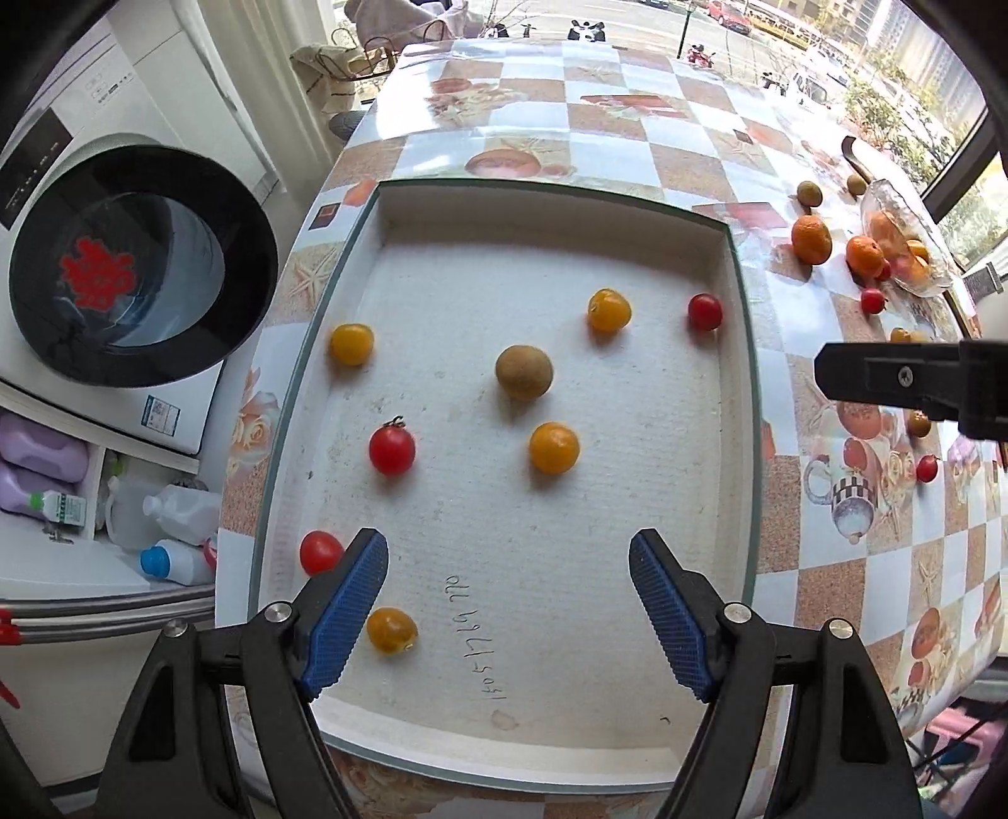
Someone told to hand over the right one of the yellow tomato @ <351, 342> and the brown fruit @ <523, 368>, as seen in this photo, gives the yellow tomato @ <351, 342>. Was that wrong?
(1) no
(2) yes
(2)
To bring the yellow tomato @ <351, 342> horizontally closer to the brown fruit @ <523, 368>, is moving it leftward in the image the wrong way?
(1) no
(2) yes
(2)
